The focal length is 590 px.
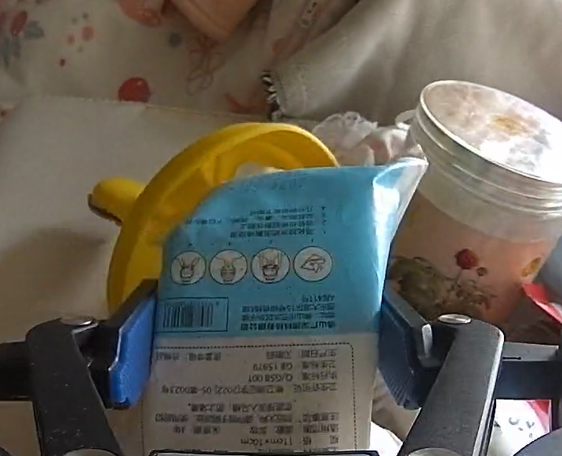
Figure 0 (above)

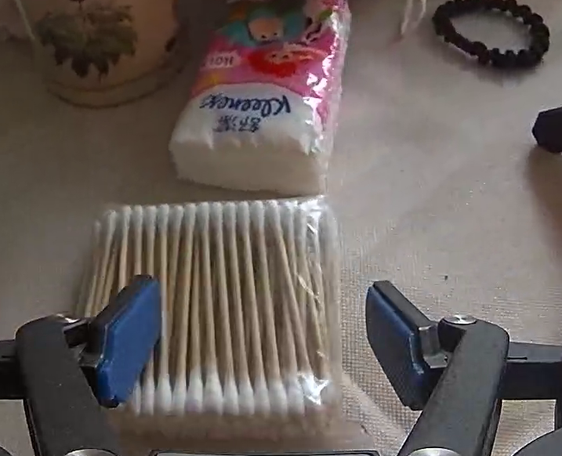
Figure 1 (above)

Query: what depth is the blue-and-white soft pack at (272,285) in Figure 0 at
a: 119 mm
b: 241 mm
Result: a
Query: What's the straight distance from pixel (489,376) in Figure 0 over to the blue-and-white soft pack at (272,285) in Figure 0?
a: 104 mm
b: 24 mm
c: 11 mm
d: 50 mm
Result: d
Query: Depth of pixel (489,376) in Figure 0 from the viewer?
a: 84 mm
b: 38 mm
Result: a
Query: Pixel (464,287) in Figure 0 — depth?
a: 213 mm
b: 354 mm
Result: a
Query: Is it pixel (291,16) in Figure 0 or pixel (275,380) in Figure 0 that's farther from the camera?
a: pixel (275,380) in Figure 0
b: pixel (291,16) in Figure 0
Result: b
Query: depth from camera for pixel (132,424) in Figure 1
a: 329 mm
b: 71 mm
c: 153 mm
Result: c
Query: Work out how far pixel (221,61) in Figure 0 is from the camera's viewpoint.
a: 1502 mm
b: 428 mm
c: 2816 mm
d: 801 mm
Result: b
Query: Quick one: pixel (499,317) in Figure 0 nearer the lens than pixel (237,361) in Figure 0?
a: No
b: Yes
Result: a
